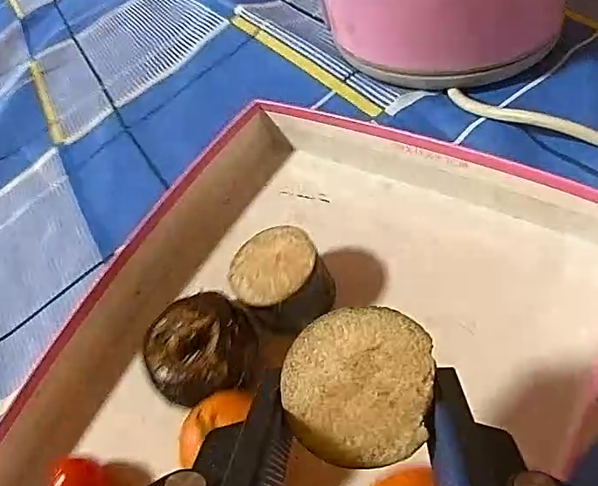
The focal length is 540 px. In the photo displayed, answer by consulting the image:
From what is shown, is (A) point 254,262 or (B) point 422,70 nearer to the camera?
(A) point 254,262

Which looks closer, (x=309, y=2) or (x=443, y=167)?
(x=443, y=167)

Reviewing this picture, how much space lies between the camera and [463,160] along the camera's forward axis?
21.1 cm

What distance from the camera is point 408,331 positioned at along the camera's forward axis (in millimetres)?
108

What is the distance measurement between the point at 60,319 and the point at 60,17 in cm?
41.8

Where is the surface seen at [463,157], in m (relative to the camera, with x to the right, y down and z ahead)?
(0.067, -0.035, 0.211)

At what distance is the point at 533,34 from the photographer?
246 millimetres

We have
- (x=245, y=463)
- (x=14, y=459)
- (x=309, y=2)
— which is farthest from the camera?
(x=309, y=2)

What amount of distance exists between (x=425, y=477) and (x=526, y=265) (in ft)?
0.34

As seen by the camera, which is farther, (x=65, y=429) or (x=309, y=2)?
(x=309, y=2)

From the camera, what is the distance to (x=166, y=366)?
193 millimetres

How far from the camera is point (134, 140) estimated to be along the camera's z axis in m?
0.33

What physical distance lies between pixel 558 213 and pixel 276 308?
115mm

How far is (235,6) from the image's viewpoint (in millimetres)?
384

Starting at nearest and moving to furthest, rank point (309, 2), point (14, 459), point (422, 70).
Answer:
1. point (14, 459)
2. point (422, 70)
3. point (309, 2)

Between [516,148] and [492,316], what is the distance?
0.09 metres

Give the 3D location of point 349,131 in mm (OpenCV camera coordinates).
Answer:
(23, -51, 242)

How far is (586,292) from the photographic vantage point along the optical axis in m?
0.19

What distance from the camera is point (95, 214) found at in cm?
29.8

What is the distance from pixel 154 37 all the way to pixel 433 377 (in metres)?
0.39

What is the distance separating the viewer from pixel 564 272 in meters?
0.19

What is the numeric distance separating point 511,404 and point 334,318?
0.329 feet

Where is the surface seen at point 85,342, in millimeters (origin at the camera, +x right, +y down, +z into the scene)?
(-93, 43, 219)
